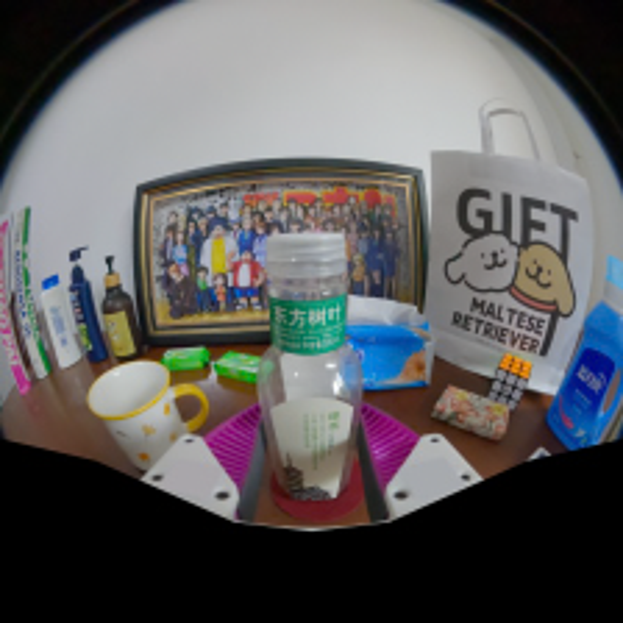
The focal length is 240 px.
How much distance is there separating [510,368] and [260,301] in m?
0.423

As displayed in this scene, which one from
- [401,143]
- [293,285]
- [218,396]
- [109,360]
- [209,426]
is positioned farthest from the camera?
[401,143]

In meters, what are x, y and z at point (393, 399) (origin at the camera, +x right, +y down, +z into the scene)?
(0.106, 0.117, 0.292)

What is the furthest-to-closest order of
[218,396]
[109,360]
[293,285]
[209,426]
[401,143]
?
1. [401,143]
2. [109,360]
3. [218,396]
4. [209,426]
5. [293,285]

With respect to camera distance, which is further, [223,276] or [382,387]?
[223,276]

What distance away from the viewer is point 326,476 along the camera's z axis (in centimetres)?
12.6

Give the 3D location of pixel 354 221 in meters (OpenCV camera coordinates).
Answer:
(0.079, -0.170, 0.439)

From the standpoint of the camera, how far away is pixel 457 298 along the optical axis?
0.330 metres

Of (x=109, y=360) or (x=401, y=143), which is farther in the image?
(x=401, y=143)

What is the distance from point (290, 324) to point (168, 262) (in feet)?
1.389

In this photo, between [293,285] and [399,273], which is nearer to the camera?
[293,285]

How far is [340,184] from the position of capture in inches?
16.84

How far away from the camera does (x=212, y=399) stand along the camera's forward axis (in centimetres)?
29.5

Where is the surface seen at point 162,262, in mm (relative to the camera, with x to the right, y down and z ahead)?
(-298, -94, 409)

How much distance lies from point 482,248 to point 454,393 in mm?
206

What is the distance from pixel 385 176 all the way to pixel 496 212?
0.796 feet

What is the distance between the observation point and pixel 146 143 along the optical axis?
369mm

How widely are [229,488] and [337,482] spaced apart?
4.00 inches

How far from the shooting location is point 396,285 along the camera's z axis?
46.7 cm

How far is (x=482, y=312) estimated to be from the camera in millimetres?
298

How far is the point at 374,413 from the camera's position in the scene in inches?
5.01

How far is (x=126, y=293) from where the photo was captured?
1.180 feet
